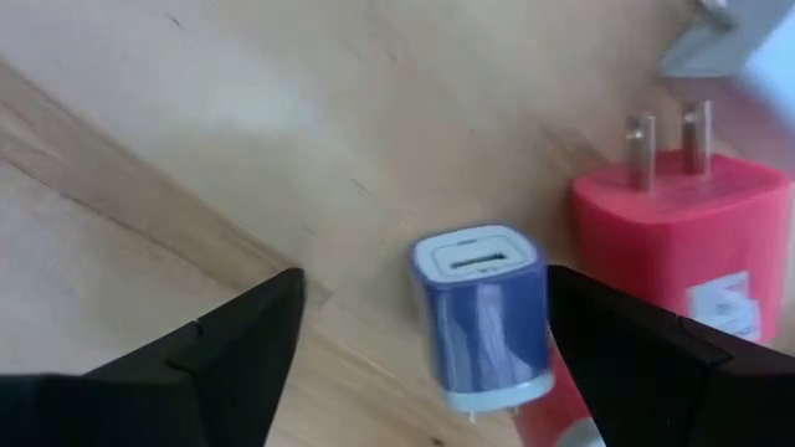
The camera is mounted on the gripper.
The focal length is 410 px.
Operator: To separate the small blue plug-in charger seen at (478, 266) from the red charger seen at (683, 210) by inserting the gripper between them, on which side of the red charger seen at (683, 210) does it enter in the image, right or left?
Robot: left
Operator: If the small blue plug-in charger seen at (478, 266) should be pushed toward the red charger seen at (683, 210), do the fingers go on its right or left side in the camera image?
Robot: left
